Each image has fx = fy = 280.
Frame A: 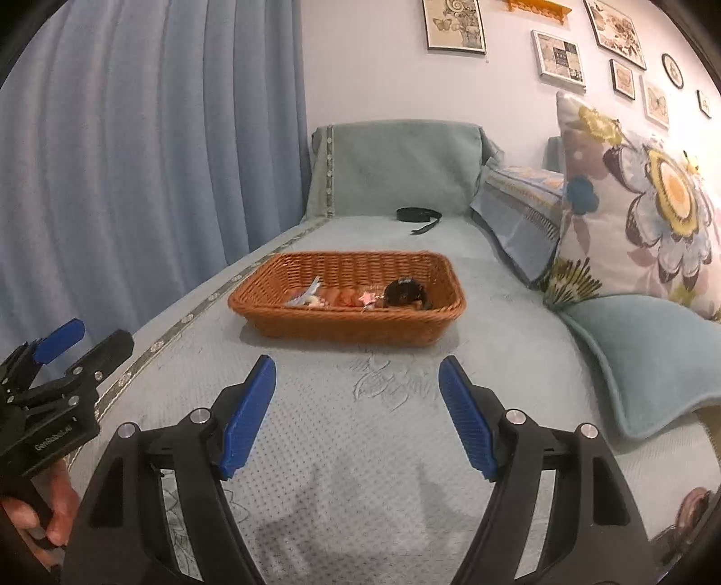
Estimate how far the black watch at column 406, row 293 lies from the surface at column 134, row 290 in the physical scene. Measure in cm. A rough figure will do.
58 cm
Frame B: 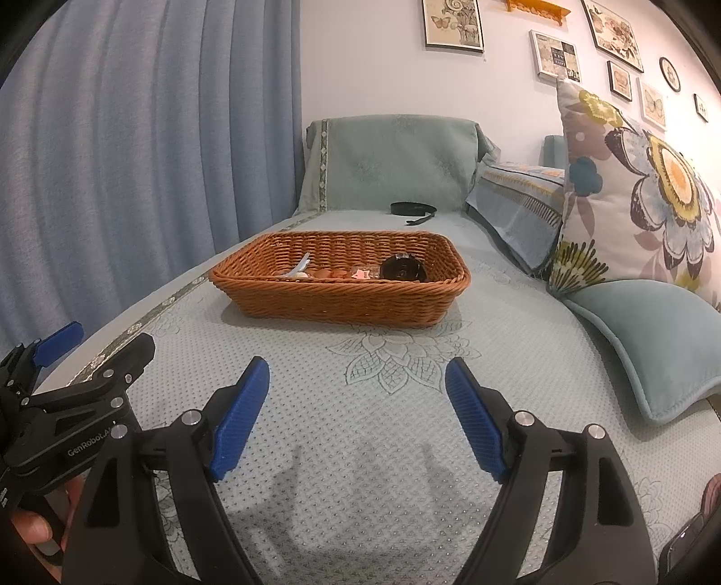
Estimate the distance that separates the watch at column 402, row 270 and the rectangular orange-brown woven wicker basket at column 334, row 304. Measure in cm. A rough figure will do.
10 cm
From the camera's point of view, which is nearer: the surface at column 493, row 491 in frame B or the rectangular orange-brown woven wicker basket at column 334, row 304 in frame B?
the surface at column 493, row 491 in frame B
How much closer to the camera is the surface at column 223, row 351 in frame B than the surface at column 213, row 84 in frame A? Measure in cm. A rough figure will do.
31 cm
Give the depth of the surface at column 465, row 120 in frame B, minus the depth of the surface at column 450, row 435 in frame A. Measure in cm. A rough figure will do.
80 cm
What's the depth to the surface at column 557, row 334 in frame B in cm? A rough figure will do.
28 cm
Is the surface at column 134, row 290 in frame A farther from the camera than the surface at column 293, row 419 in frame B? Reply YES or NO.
YES
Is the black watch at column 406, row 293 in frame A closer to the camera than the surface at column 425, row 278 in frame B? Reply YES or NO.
NO
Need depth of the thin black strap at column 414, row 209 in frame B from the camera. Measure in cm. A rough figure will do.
101 cm
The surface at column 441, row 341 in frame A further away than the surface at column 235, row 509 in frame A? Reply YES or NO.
YES
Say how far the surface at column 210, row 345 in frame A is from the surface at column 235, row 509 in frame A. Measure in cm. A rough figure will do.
25 cm
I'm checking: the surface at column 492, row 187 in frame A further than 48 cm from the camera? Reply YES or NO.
YES
